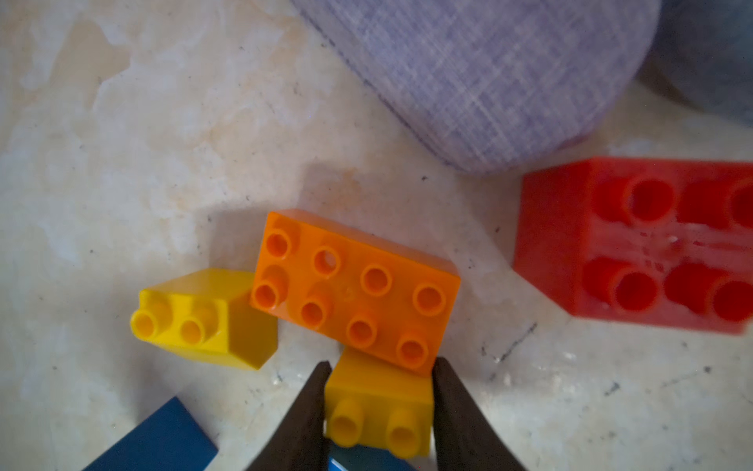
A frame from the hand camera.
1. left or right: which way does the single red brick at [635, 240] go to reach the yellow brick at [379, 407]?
left
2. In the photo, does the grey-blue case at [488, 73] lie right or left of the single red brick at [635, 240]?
left
